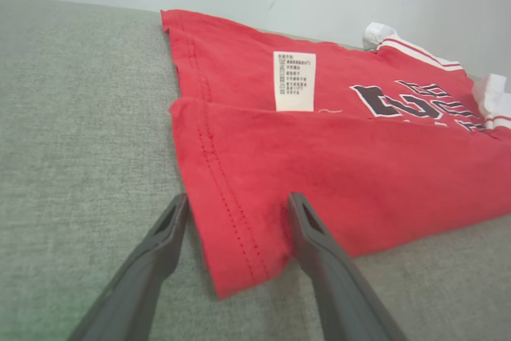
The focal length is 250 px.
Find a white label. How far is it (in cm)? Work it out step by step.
Position in the image: (295, 64)
Endpoints: (293, 110), (294, 52)
Size in pixels = sqrt((294 - 293)**2 + (110 - 52)**2) = 58 px
Actual size ~ 3.4 cm
Distance from the camera = focal length * actual size / size in pixels = 250 * 3.4 / 58 = 14.7 cm
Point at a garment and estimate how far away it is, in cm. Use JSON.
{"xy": [408, 171], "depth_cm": 15.6}
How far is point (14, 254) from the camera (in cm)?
8.3
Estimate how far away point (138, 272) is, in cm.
7.0
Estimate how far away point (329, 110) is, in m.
0.185
